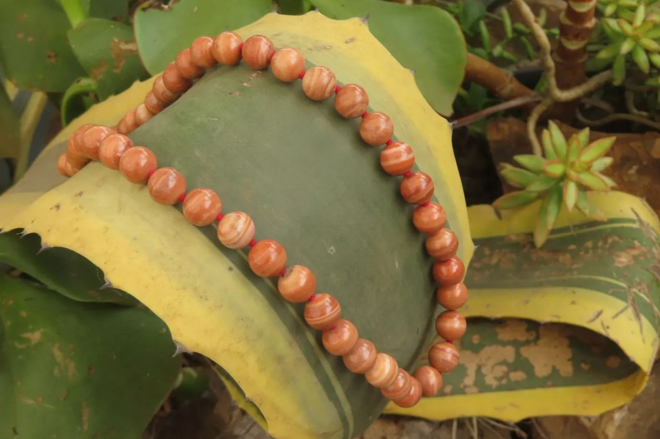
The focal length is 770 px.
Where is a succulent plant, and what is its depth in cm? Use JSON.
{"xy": [559, 178], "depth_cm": 23.5}
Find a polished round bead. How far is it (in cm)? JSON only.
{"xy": [202, 206], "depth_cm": 16.9}
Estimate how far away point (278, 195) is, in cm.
17.9
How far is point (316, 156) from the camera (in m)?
0.185
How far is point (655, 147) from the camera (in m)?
0.272
